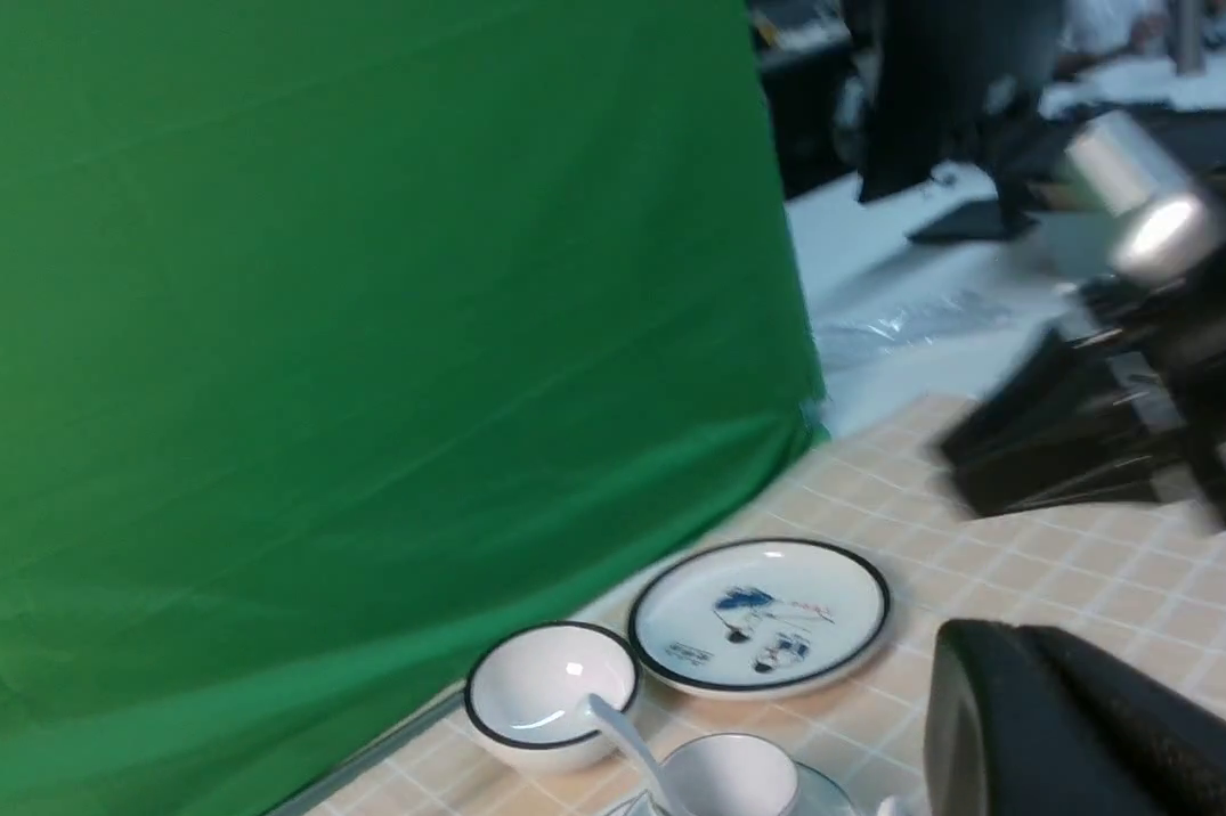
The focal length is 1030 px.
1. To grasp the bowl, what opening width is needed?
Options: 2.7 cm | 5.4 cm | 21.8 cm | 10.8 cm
10.8 cm
